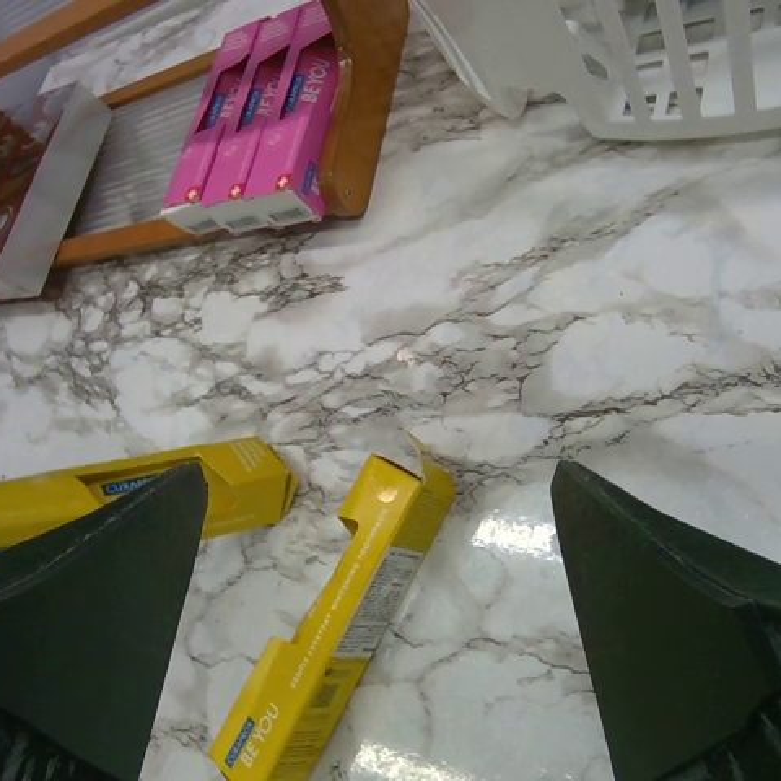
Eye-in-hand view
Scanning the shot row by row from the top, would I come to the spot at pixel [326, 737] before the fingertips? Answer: No.
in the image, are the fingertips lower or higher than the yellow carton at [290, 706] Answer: The fingertips are higher in the image.
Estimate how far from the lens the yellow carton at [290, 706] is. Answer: The estimated depth of the yellow carton at [290, 706] from the camera is 27.4 centimetres.
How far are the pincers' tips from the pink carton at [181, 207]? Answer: The pink carton at [181, 207] is located 32.6 centimetres from the end effector's fingertips.
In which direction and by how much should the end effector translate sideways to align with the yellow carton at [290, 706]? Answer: Centering the tool tip on the yellow carton at [290, 706] calls for a sideways translation of 4.2 centimetres left.
